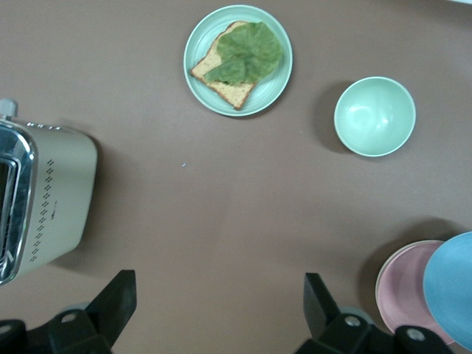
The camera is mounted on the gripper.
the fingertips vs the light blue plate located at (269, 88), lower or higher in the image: lower
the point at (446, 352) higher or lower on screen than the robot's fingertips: lower
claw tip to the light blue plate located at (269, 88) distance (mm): 443
